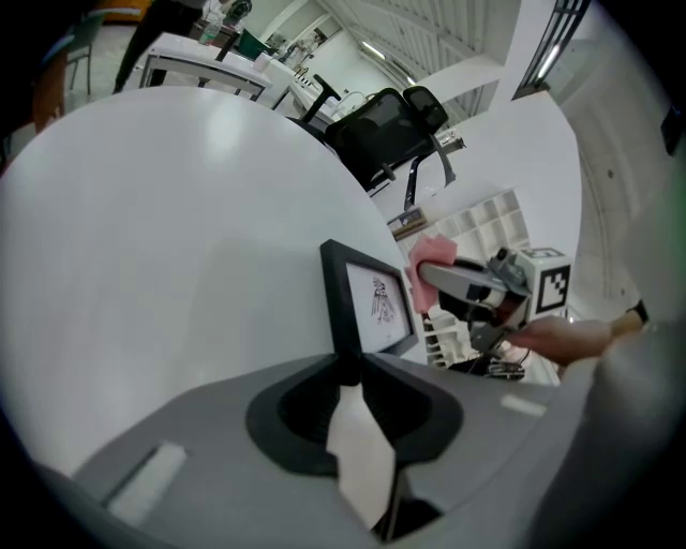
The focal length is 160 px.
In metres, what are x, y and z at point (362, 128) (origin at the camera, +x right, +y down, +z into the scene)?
(0.102, -0.943, 0.830)

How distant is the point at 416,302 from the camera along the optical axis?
194 mm

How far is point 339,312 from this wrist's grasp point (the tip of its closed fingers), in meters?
0.031

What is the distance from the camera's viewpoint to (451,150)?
3.390ft

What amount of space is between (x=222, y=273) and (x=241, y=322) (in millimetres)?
29

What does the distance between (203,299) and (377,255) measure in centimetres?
21.8

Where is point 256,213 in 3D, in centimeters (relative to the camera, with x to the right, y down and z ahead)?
(-6.6, -4.5, 10.6)

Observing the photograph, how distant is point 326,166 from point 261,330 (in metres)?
0.244

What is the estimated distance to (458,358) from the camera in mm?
2489

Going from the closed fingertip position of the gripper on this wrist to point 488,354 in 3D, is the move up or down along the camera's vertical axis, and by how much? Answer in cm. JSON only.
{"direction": "down", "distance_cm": 6.0}

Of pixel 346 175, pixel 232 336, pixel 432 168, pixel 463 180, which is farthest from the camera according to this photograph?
pixel 463 180

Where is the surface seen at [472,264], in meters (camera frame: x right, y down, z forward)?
(0.176, -0.014, 0.194)

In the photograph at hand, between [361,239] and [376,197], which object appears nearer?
[361,239]

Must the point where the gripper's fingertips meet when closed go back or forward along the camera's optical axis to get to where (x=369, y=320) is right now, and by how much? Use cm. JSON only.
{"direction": "forward", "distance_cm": 4.5}

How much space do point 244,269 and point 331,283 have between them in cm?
6.7

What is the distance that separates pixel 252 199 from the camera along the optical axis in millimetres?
106

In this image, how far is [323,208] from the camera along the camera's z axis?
0.575 feet

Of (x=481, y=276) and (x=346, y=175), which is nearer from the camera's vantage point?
(x=481, y=276)

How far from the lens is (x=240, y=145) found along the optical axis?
0.357 ft

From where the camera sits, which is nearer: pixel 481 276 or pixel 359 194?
pixel 481 276

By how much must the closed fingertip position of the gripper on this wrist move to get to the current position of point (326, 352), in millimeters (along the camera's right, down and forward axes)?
(-24, 6, 6)

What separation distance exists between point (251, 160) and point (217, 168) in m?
0.038

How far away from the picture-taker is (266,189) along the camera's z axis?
120mm

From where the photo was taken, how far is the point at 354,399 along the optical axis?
112mm

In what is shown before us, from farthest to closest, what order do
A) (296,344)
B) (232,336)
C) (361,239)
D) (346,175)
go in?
1. (346,175)
2. (361,239)
3. (296,344)
4. (232,336)

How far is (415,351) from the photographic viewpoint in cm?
22.3

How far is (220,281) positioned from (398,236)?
2259 mm
